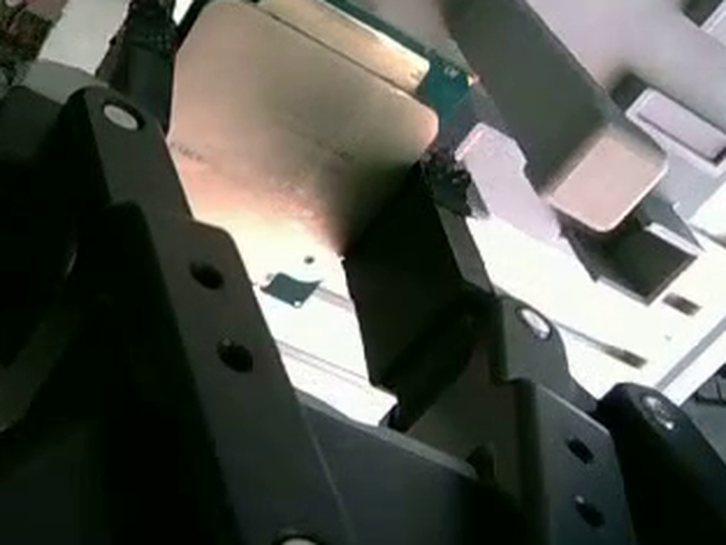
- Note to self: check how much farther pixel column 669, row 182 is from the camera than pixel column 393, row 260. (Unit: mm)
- approximately 298 millimeters
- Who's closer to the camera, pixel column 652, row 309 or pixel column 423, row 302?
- pixel column 423, row 302
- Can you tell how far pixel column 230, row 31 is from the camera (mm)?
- approximately 131 millimeters
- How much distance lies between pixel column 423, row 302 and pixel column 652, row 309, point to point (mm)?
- approximately 388 millimeters
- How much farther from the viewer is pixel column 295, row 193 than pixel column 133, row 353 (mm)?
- approximately 73 millimeters
